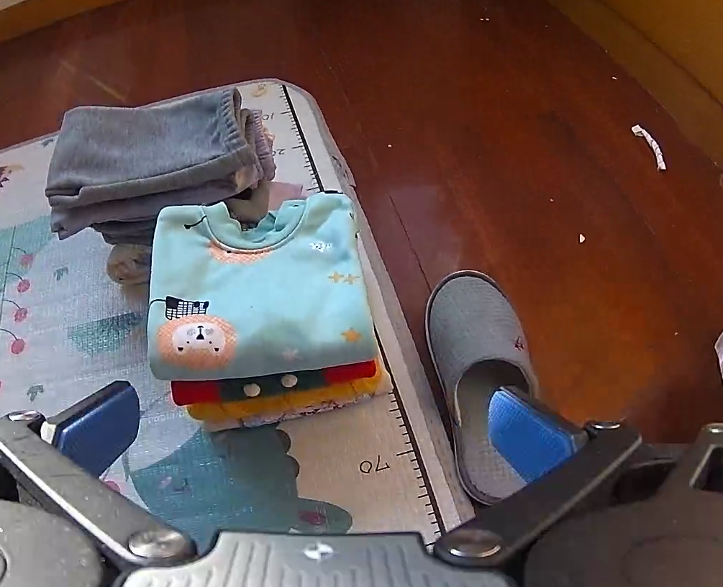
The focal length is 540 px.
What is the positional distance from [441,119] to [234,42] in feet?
1.68

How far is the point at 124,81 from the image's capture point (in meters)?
0.97

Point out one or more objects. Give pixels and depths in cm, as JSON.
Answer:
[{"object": "grey slipper", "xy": [479, 352], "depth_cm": 51.8}]

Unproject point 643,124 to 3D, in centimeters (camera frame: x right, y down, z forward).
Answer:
(51.7, -29.5, 84.0)

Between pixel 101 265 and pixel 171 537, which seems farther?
pixel 101 265

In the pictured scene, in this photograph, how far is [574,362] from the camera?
0.58 m

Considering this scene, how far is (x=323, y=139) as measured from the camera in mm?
801

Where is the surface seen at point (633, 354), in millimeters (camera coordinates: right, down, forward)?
(325, 75, 579)

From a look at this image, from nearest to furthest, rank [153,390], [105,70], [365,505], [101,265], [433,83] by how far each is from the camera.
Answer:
[365,505] → [153,390] → [101,265] → [433,83] → [105,70]

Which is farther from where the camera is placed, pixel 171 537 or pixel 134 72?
pixel 134 72

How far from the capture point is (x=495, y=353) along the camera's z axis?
1.692 ft

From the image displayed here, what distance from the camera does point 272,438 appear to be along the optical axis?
532 millimetres

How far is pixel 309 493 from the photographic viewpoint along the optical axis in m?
0.50

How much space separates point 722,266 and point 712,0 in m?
0.45

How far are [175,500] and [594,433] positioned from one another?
49.9 centimetres

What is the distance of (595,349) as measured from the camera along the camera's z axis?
586 millimetres

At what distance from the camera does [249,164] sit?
50.9cm

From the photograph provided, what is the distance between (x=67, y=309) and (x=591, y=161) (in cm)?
80.1
